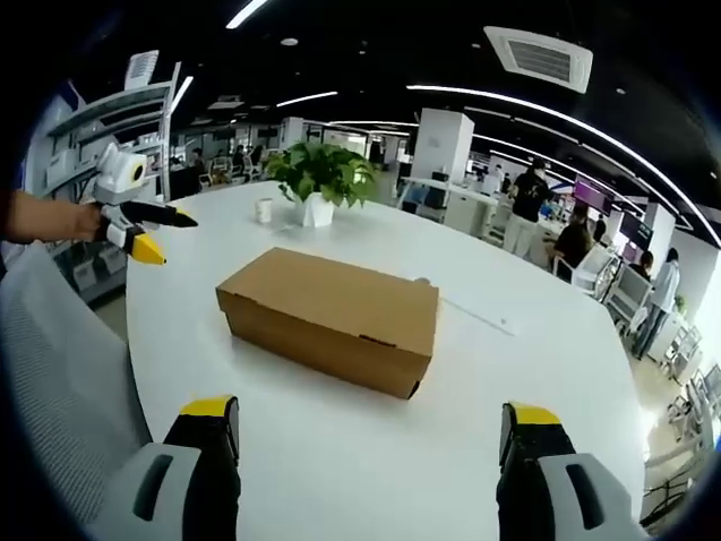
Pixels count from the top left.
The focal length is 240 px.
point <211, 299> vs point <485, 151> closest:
point <211, 299>
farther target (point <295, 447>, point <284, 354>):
point <284, 354>
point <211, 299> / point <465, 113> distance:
650.7 cm
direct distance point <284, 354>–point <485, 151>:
728.2 cm
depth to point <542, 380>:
29.6 cm
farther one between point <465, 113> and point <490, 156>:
point <490, 156>
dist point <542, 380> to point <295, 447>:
40.4 cm
